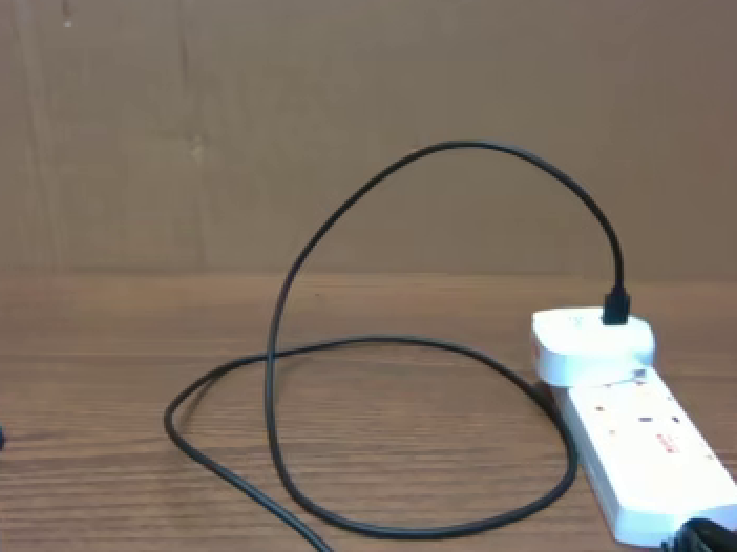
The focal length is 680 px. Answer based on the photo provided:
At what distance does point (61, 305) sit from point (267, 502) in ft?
1.141

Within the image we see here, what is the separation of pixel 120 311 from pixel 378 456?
283 mm

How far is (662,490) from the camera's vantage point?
0.332 m

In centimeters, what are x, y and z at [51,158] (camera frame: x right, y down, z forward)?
(-28.8, -10.6, 60.9)

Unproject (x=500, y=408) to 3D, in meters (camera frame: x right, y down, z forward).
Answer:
(0.084, 0.085, 0.436)

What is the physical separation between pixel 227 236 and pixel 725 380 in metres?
0.421

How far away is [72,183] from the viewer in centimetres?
61.7

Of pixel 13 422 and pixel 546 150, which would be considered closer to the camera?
pixel 13 422

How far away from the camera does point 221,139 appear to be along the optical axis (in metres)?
0.598

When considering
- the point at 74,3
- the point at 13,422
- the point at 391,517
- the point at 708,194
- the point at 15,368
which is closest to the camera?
the point at 391,517

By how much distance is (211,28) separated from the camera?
1.849 ft

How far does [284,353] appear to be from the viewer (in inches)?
19.53

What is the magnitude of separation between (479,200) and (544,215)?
0.195 feet

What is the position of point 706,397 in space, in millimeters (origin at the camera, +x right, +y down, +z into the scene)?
(219, 79, 447)

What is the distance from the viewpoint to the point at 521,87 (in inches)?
22.58

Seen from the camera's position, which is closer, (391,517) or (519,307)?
(391,517)

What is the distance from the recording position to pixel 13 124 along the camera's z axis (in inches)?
23.58

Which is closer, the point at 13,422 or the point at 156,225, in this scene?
the point at 13,422

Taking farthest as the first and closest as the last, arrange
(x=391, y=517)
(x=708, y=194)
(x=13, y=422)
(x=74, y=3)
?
(x=708, y=194), (x=74, y=3), (x=13, y=422), (x=391, y=517)

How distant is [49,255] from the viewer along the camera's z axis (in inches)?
25.35

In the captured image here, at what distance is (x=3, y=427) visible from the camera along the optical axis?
0.416 meters

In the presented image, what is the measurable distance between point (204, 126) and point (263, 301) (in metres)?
0.161

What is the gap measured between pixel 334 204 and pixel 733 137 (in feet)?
1.118
